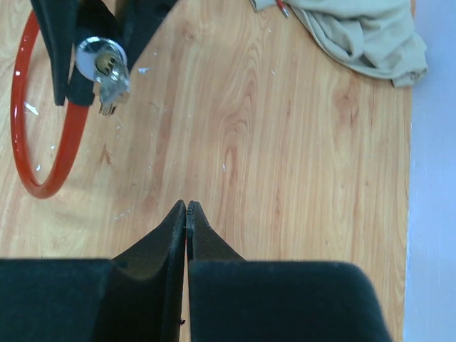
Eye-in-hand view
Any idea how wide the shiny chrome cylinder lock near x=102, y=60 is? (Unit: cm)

about 2.0 centimetres

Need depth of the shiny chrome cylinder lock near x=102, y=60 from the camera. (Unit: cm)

about 14.9 centimetres

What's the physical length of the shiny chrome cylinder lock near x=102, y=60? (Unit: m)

about 0.034 metres

